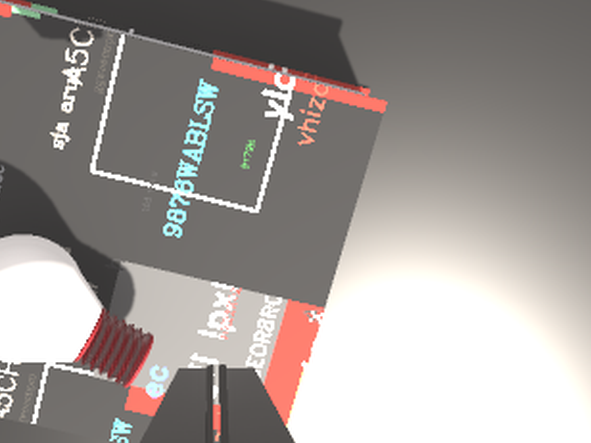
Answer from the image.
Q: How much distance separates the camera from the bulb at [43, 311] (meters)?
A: The depth of the bulb at [43, 311] is 0.21m.
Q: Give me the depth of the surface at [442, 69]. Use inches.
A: In this image, the depth of the surface at [442, 69] is roughly 10in.
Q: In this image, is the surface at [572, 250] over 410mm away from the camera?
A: no
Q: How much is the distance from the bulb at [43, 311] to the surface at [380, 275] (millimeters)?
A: The 3D distance between the bulb at [43, 311] and the surface at [380, 275] comes to 117mm.
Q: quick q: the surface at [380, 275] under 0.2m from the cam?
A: no
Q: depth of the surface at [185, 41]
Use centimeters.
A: The range from the camera to the surface at [185, 41] is 25cm.
